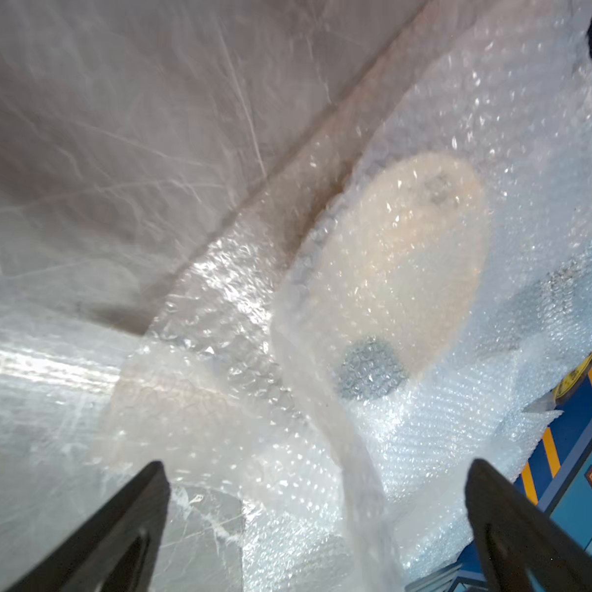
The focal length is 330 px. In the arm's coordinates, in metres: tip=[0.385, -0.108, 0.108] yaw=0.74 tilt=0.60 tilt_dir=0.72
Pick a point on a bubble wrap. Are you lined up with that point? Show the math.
Bubble wrap: at (525, 200)
Going straight down, the gripper lands at: (214, 326)
Gap right in the image ≈ 0.224 m
Gap up in the image ≈ 0.031 m
Image right, in the arm's axes = (cos(yaw), sin(yaw)) = (cos(0.74), sin(0.74)) = (0.738, 0.674)
Image up, in the arm's axes = (-sin(yaw), cos(yaw)) = (-0.674, 0.738)
Move = gap right × image right + gap up × image up = 0.224 × (0.738, 0.674) + 0.031 × (-0.674, 0.738) = (0.144, 0.174) m
New position = tip + move = (0.385, -0.108) + (0.144, 0.174) = (0.529, 0.066) m
Length of the move = √(0.144² + 0.174²) = 0.226 m
Lined up (within 0.02 m)? 0.226 ≥ 0.02, so no
